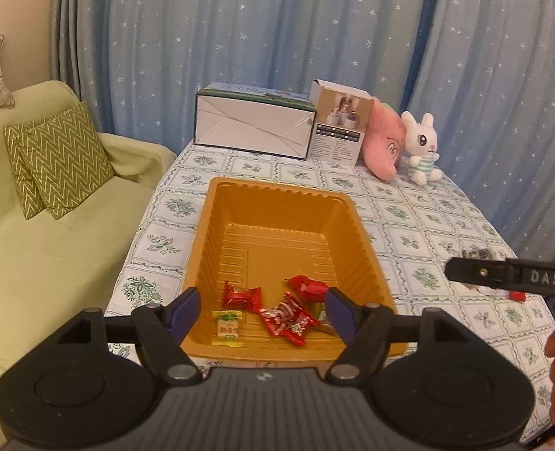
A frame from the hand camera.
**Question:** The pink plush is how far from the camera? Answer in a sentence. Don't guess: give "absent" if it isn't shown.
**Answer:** The pink plush sits about 65.5 centimetres away.

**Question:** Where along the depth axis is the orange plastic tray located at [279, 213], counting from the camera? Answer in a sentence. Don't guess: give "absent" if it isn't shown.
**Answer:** The camera is 42.5 centimetres from the orange plastic tray located at [279, 213].

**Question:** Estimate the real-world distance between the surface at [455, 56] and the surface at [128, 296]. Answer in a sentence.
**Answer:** My estimate is 102.0 centimetres.

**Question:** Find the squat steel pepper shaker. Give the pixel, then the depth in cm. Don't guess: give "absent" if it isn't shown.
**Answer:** absent

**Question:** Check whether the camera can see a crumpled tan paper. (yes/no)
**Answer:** No.

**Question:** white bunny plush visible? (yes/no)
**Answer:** Yes.

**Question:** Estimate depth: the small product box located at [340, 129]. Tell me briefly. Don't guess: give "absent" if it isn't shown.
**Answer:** 63.1 centimetres or so.

